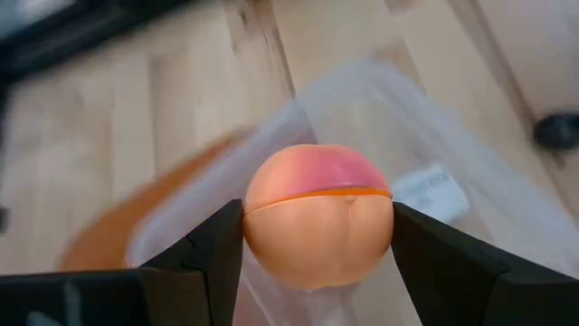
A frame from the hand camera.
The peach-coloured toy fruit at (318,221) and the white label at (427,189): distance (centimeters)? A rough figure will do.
14cm.
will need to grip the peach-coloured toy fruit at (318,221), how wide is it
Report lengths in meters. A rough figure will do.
0.05m.
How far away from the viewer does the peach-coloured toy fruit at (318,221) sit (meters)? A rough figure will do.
0.08m.
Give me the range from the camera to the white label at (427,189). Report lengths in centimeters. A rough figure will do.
19cm.
